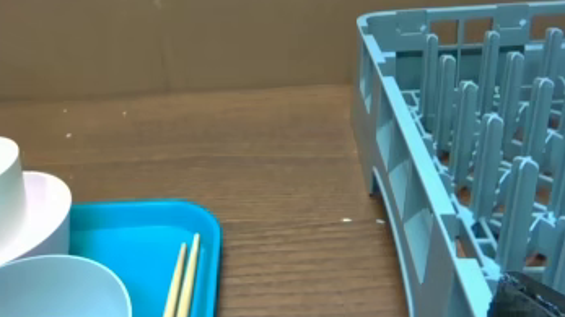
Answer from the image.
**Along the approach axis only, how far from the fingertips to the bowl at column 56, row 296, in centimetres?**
16.4 cm from the fingertips.

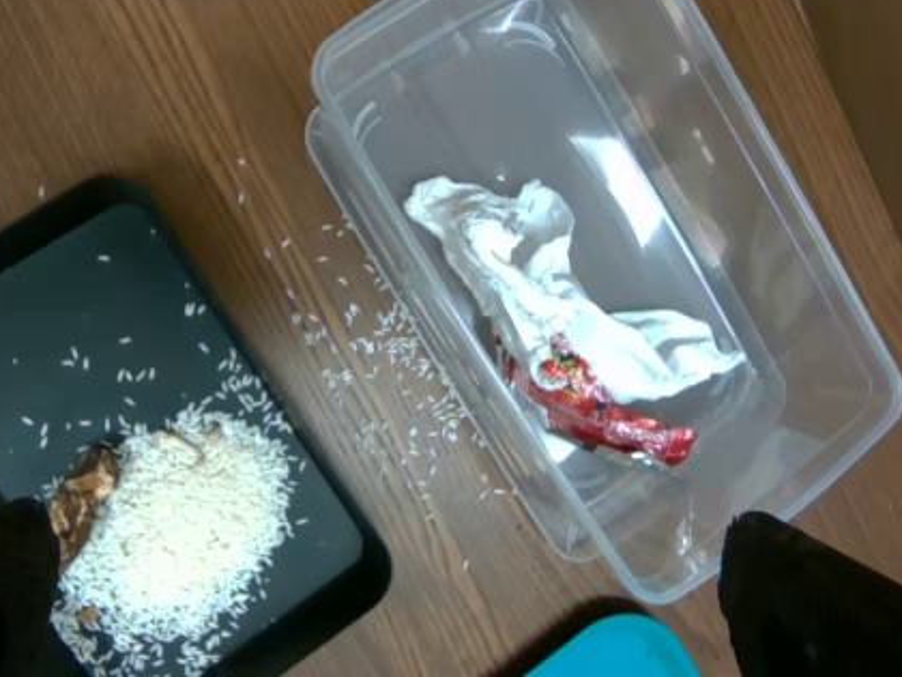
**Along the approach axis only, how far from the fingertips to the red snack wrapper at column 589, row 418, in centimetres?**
25.9 cm from the fingertips.

